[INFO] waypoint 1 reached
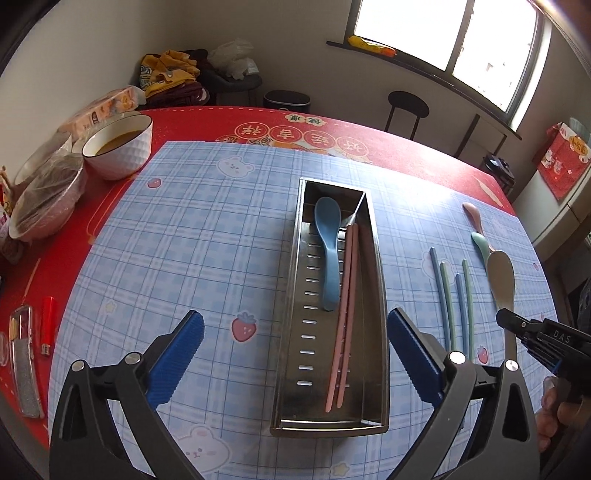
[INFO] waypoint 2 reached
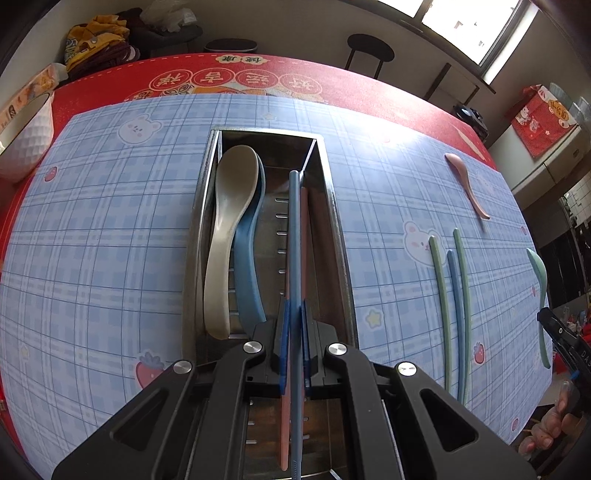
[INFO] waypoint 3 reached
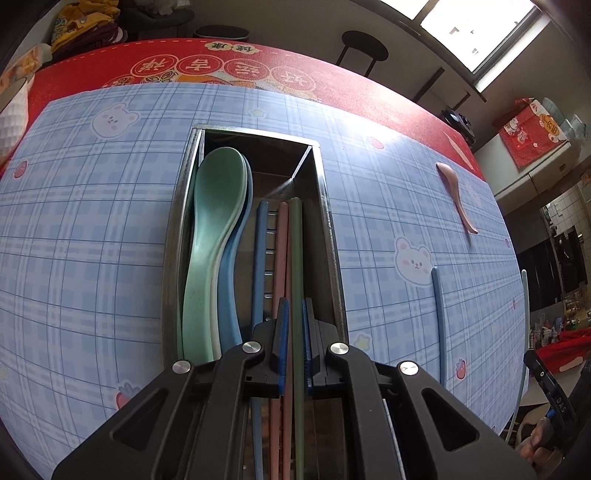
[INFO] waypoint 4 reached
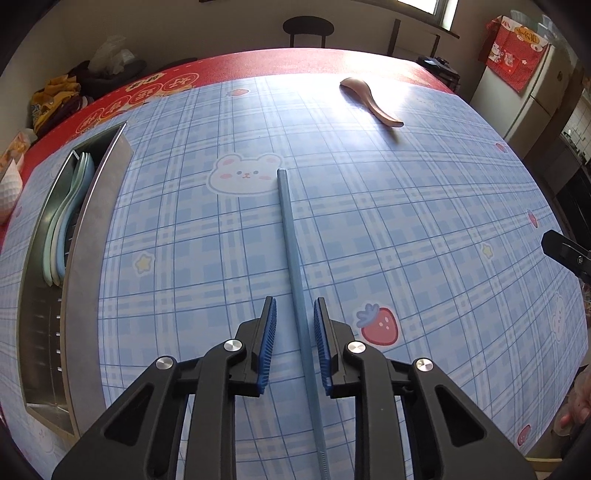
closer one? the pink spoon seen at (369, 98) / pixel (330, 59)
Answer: The pink spoon seen at (369, 98).
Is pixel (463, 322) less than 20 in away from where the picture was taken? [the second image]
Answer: Yes.
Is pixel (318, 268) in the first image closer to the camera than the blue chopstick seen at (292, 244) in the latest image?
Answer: No.
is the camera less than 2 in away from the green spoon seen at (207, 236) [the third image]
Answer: No.
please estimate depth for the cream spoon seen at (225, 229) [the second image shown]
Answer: 5.7 in.
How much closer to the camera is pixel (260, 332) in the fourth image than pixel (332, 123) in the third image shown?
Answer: 6.5 in.
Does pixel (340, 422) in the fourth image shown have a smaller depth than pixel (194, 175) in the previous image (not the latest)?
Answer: Yes.
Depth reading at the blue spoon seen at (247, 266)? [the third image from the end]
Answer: 5.5 in.
